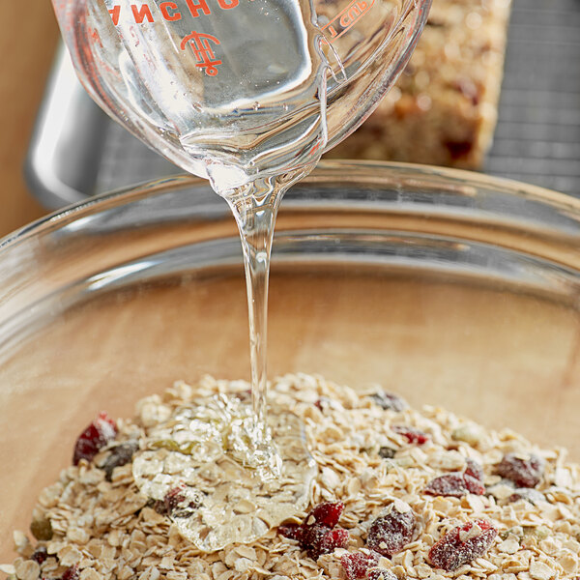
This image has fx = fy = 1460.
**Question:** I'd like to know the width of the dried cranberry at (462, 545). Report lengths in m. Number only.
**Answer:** 0.008

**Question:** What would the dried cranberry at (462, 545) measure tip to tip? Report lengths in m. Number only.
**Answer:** 0.015

